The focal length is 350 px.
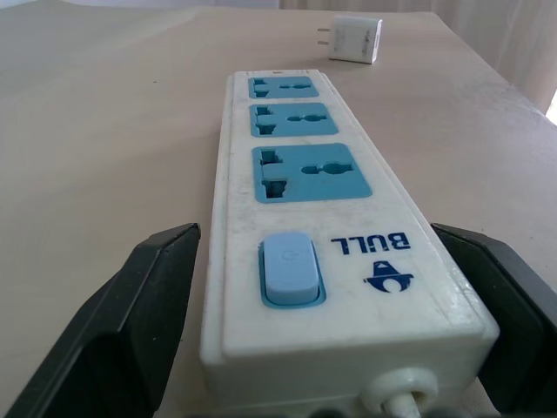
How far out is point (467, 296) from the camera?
0.068m

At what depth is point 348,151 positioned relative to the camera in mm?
120

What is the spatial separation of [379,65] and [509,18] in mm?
817

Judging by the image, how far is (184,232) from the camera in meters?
0.096

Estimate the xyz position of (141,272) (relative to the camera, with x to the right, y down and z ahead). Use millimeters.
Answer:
(-28, 13, 71)

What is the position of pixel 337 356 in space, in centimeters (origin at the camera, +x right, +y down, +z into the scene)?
(1.1, 2.7, 6.3)

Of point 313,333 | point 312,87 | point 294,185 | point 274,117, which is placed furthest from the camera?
point 312,87

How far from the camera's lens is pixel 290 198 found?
3.76 inches

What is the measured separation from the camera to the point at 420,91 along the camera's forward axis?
27.1cm

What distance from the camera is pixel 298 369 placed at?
63 mm

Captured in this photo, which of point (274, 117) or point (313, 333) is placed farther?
point (274, 117)

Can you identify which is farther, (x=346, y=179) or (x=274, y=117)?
(x=274, y=117)

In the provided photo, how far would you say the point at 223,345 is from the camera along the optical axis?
6.1 cm

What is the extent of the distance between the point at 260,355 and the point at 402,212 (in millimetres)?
53

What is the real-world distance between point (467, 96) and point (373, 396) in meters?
0.262

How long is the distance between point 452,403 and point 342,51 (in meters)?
0.320

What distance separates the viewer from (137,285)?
6.7 cm

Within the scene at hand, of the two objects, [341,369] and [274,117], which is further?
[274,117]

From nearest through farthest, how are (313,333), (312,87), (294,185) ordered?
1. (313,333)
2. (294,185)
3. (312,87)

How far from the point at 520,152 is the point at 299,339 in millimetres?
194

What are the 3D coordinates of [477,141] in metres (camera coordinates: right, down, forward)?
(0.118, -0.041, 0.204)

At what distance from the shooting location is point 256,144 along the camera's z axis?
0.401 ft

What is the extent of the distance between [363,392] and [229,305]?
3.2 cm
